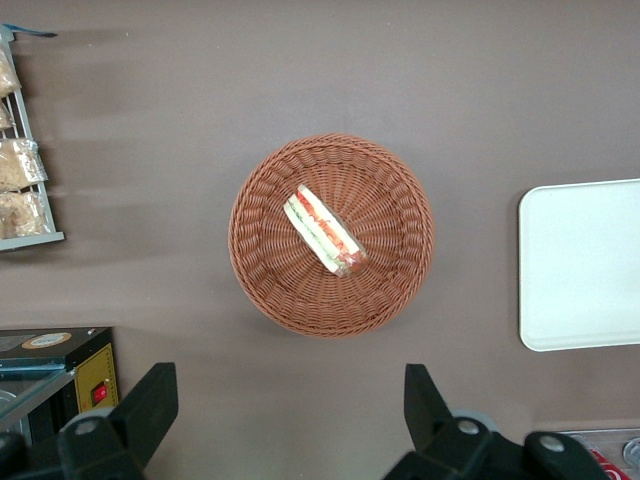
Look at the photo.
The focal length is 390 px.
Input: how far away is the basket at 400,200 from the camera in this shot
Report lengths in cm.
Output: around 57.4 cm
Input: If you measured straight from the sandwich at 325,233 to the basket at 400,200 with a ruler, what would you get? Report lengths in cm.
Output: around 14.2 cm
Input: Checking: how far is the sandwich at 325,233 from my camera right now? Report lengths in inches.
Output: around 19.7 in
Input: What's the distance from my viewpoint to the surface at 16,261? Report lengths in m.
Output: around 0.617 m
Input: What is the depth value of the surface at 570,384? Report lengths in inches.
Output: around 25.2 in
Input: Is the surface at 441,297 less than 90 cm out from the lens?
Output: yes
